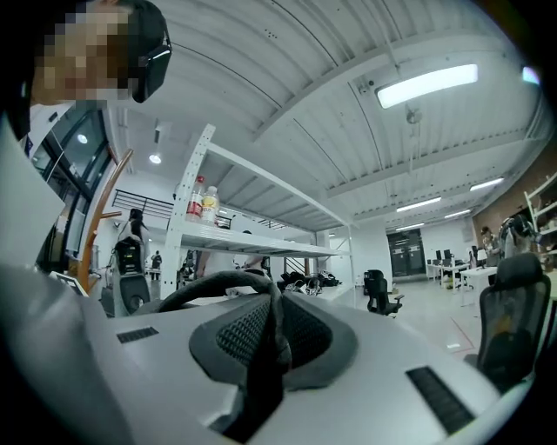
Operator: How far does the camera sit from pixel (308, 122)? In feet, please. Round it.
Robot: about 5 feet
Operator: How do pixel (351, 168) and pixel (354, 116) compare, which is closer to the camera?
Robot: pixel (354, 116)
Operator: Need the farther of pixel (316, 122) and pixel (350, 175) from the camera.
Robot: pixel (350, 175)
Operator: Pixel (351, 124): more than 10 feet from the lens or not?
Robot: no
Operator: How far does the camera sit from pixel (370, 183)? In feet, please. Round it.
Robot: about 7 feet
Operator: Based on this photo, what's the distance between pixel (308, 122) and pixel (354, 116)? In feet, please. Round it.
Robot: about 2 feet
